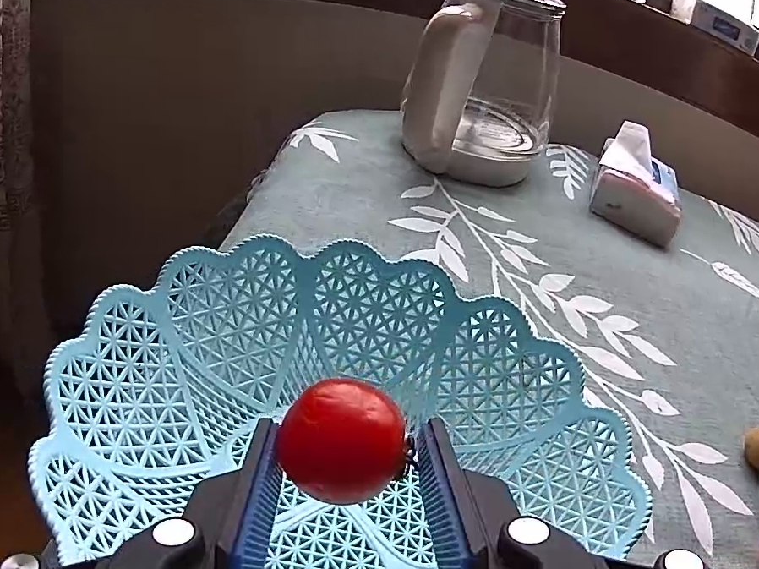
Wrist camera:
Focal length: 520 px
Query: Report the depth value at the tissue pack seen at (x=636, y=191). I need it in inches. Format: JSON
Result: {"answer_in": 17.2}
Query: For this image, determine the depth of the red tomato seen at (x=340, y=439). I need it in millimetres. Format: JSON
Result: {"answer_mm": 109}
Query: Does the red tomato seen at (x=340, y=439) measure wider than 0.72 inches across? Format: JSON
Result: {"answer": true}
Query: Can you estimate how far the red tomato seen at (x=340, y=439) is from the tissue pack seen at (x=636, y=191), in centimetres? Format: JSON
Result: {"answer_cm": 45.3}
